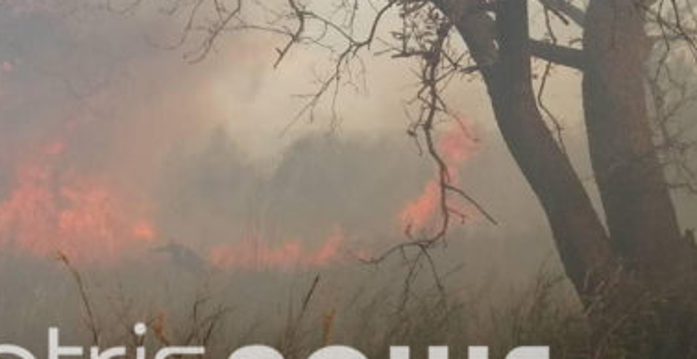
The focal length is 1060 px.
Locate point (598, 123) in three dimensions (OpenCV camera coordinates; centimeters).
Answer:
(214, -48, 953)

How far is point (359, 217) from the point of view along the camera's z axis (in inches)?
784

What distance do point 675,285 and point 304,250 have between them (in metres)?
10.6

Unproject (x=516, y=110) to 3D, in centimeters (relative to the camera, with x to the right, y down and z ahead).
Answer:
(142, -59, 935)

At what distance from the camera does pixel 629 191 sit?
30.0 feet

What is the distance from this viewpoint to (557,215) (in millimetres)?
9187

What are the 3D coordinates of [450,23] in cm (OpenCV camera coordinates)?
(78, -121, 848)

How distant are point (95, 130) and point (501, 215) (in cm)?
761

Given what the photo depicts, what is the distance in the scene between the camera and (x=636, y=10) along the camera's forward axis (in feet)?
30.9

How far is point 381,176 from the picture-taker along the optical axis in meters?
20.7

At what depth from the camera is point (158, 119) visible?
67.3 ft

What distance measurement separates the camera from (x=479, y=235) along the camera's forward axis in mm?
17795

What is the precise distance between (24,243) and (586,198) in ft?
39.1

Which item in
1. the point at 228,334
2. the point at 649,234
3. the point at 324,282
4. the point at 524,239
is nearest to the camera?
the point at 649,234

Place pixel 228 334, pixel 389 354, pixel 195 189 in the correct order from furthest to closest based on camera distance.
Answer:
1. pixel 195 189
2. pixel 228 334
3. pixel 389 354

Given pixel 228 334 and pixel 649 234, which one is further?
pixel 228 334

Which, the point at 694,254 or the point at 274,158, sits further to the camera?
the point at 274,158

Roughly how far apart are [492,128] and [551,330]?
13.4m

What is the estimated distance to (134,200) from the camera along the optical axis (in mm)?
19576

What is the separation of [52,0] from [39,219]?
157 inches

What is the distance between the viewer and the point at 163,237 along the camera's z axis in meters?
19.4

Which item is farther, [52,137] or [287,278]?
[52,137]

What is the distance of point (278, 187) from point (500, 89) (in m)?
11.3
